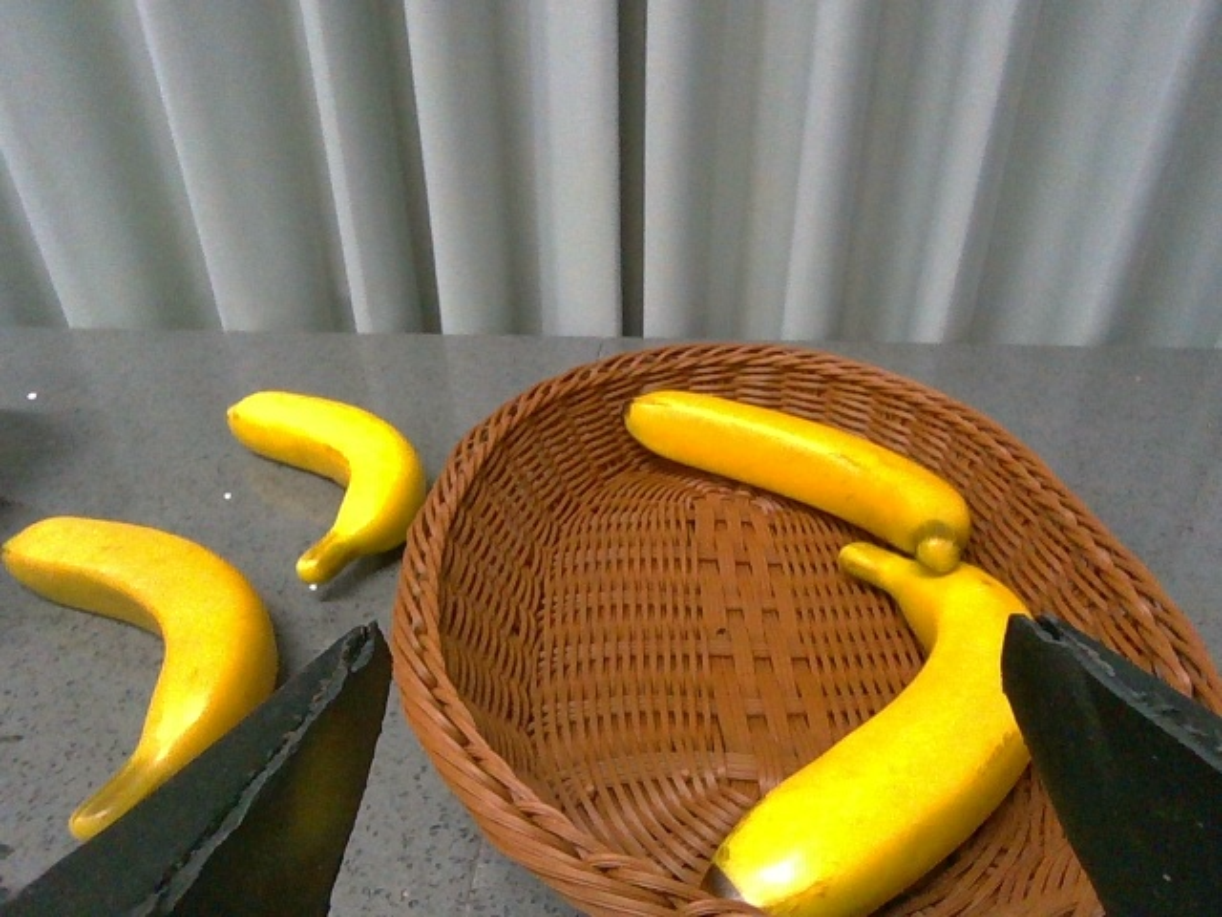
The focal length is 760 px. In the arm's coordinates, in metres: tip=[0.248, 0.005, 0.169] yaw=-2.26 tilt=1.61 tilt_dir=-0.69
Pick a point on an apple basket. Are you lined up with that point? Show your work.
Apple basket: pixel (634, 639)
Spot straight below the gripper: below the image
Error right in the image ≈ -0.002 m
Error up in the image ≈ 0.164 m
Image right, in the arm's axes = (cos(yaw), sin(yaw)) = (cos(-2.26), sin(-2.26)) = (-0.636, -0.772)
Image up, in the arm's axes = (-sin(yaw), cos(yaw)) = (0.772, -0.636)
Move = error right × image right + error up × image up = -0.002 × (-0.636, -0.772) + 0.164 × (0.772, -0.636) = (0.128, -0.103) m
Goal = tip + move = (0.248, 0.005) + (0.128, -0.103) = (0.376, -0.098) m
Length of the move = √(0.128² + (-0.103)²) = 0.164 m
Lined up (within 0.02 m)? 0.164 ≥ 0.02, so no
